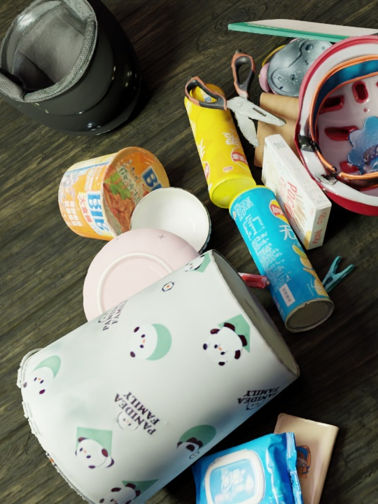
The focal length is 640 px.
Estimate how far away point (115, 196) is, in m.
0.93
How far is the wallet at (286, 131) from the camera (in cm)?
97.0
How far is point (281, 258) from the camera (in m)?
0.85
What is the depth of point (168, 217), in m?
0.92
